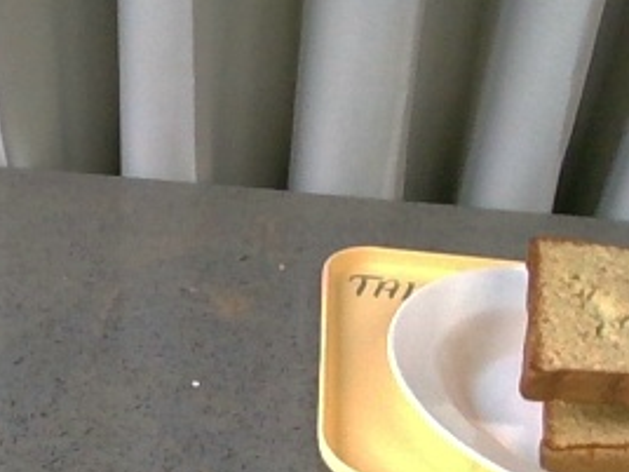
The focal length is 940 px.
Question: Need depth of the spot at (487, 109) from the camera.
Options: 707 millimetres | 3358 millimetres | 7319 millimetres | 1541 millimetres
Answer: 707 millimetres

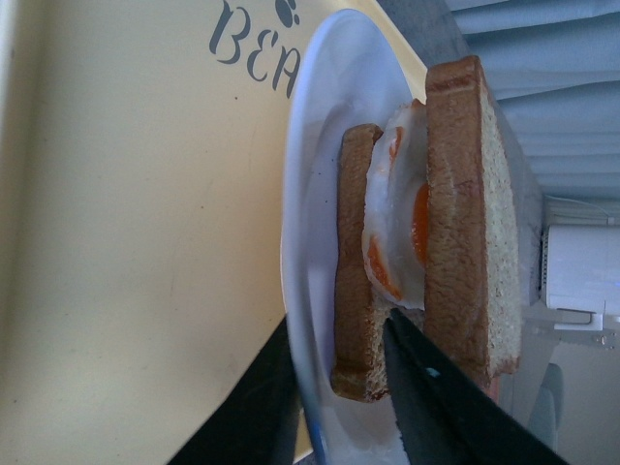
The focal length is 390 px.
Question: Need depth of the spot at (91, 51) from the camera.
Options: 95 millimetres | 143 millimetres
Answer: 95 millimetres

